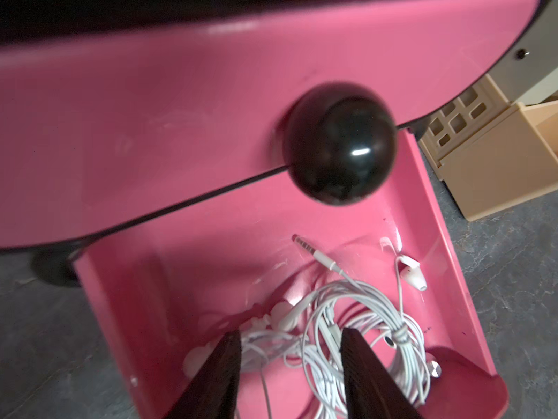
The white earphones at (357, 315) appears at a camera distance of 0.146 m.
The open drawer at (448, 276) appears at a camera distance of 0.143 m.
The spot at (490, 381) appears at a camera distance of 0.138 m.
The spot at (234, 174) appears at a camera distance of 0.077 m.
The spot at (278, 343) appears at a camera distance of 0.123 m.
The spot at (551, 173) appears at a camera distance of 0.168 m.
